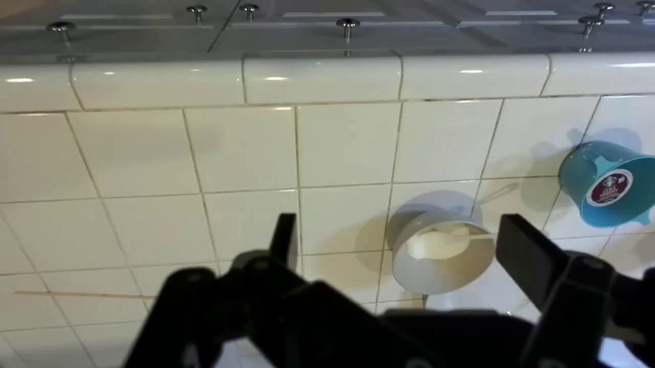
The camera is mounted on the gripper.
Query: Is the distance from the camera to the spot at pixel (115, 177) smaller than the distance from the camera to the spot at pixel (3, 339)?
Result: Yes.
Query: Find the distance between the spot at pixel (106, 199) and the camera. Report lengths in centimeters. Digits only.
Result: 42.1
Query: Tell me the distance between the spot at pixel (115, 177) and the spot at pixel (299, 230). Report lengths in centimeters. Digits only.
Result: 21.6
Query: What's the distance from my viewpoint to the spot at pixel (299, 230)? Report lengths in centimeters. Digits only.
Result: 47.7
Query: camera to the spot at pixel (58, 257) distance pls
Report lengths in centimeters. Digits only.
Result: 46.2
